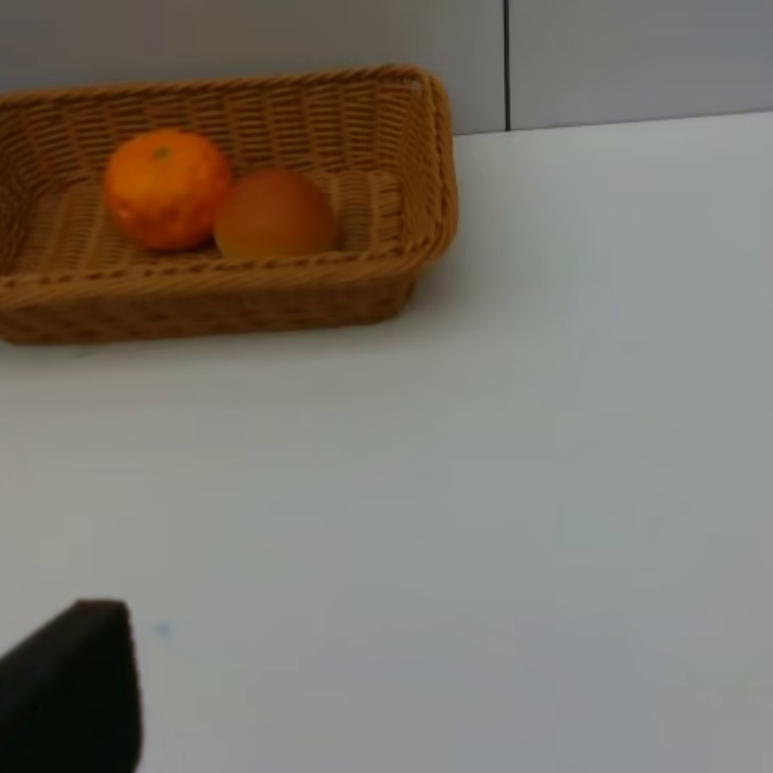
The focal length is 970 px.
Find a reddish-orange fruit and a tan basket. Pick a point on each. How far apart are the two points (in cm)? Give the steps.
Reddish-orange fruit: at (277, 214), depth ≈ 52.9 cm
Tan basket: at (181, 297), depth ≈ 50.5 cm
Gap across the image ≈ 6.6 cm
Depth gap = 52.9 - 50.5 = 2.4 cm
Total distance = √(gap across the image² + depth gap²) = √(6.6² + 2.4²) = 7.0 cm
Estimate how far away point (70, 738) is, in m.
0.102
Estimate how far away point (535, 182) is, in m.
0.637
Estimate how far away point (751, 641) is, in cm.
40.4
